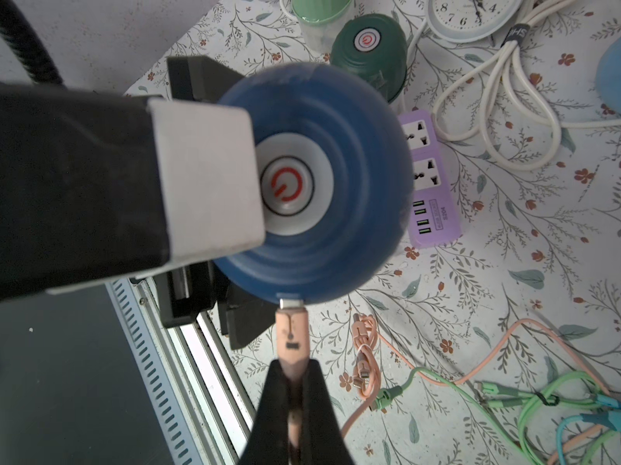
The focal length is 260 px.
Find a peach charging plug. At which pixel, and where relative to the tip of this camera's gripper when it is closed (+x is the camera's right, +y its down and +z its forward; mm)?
[290,333], offset (-1, -21, -18)

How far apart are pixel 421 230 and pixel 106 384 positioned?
1.672ft

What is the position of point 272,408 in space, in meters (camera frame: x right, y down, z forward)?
(-0.010, 0.044, 0.071)

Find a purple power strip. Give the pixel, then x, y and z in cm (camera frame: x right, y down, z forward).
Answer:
(429, 181), at (14.0, -5.7, 31.8)

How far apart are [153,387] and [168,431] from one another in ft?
0.20

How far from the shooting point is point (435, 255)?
331mm

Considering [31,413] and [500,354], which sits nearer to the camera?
[500,354]

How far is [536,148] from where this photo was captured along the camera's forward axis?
1.075ft

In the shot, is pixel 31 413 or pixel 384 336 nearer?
pixel 384 336

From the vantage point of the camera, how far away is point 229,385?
35.2cm

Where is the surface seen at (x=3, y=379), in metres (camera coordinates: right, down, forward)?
(-0.558, 0.250, 0.443)

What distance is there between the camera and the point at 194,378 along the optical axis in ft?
1.19

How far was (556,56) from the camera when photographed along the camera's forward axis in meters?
0.34

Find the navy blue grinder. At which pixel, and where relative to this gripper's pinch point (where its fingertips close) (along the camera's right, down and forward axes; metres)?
(361, 181), offset (0.020, -0.063, -0.018)

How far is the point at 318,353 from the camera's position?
0.34m

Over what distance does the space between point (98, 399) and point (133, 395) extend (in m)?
0.07

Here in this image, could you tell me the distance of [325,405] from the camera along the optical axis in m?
0.07

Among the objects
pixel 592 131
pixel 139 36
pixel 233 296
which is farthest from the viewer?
pixel 139 36

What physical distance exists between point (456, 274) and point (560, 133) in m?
0.19

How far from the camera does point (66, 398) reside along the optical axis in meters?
0.41
